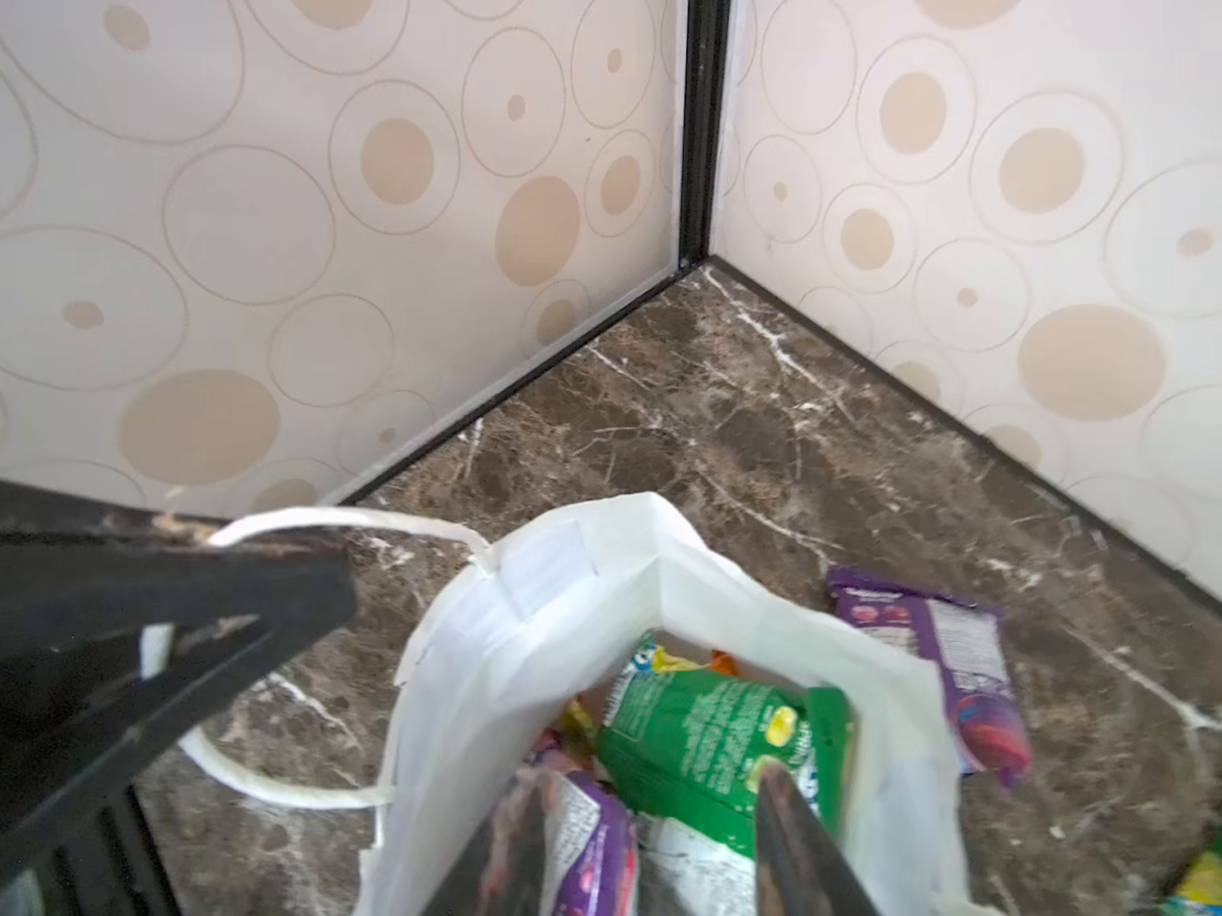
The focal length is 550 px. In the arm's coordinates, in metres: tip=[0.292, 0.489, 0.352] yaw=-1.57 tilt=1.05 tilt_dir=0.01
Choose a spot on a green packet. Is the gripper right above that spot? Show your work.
Green packet: pixel (707, 738)
Where the gripper would land: (654, 846)
Gap right in the image ≈ 0.026 m
Gap up in the image ≈ 0.041 m
Image right, in the arm's axes = (cos(yaw), sin(yaw)) = (cos(-1.57), sin(-1.57)) = (0.001, -1.000)
Image up, in the arm's axes = (-sin(yaw), cos(yaw)) = (1.000, 0.001)
Move = gap right × image right + gap up × image up = 0.026 × (0.001, -1.000) + 0.041 × (1.000, 0.001) = (0.041, -0.026) m
Goal = tip + move = (0.292, 0.489) + (0.041, -0.026) = (0.333, 0.463) m
Length of the move = √(0.041² + (-0.026)²) = 0.049 m
Lined up (within 0.02 m)? 0.049 ≥ 0.02, so no
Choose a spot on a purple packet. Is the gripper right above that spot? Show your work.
Purple packet: pixel (596, 857)
Where the gripper would land: (654, 846)
Gap right in the image ≈ -0.021 m
Gap up in the image ≈ -0.005 m
Image right, in the arm's axes = (cos(yaw), sin(yaw)) = (cos(-1.57), sin(-1.57)) = (0.001, -1.000)
Image up, in the arm's axes = (-sin(yaw), cos(yaw)) = (1.000, 0.001)
Move = gap right × image right + gap up × image up = -0.021 × (0.001, -1.000) + (-0.005) × (1.000, 0.001) = (-0.005, 0.021) m
Goal = tip + move = (0.292, 0.489) + (-0.005, 0.021) = (0.287, 0.510) m
Length of the move = √((-0.005)² + 0.021²) = 0.022 m
Lined up (within 0.02 m)? 0.022 ≥ 0.02, so no
